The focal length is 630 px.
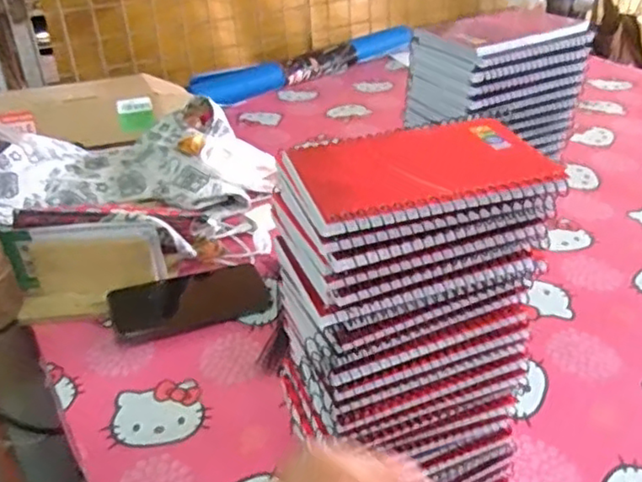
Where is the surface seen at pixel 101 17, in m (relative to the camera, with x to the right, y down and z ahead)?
(-0.402, -0.410, 1.162)

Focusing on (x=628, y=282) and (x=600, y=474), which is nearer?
(x=600, y=474)

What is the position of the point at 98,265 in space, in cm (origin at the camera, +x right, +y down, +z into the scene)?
(-23.6, 2.6, 67.4)

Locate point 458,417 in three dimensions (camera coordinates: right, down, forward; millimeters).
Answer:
(88, 113, 404)

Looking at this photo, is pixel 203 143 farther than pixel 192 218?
Yes

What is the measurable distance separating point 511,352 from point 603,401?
0.224 m

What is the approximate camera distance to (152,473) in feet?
1.686

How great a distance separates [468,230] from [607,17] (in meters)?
1.758

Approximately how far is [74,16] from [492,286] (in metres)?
1.033

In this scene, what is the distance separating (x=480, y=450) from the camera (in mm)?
430

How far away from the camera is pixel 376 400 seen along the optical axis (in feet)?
1.213

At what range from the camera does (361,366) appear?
0.356 m

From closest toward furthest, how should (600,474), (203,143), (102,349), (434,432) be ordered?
1. (434,432)
2. (600,474)
3. (102,349)
4. (203,143)

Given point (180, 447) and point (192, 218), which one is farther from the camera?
point (192, 218)

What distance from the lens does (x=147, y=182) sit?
82.5 centimetres

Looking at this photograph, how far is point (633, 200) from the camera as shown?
84.9 centimetres

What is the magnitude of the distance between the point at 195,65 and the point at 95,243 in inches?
28.69

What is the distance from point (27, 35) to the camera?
43.94 inches

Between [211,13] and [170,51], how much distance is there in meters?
0.111

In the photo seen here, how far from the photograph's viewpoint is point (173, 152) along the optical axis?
845 mm

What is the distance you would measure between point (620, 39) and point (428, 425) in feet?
5.212

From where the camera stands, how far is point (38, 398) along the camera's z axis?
73.1cm

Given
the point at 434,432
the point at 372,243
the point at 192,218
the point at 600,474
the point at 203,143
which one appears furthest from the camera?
the point at 203,143
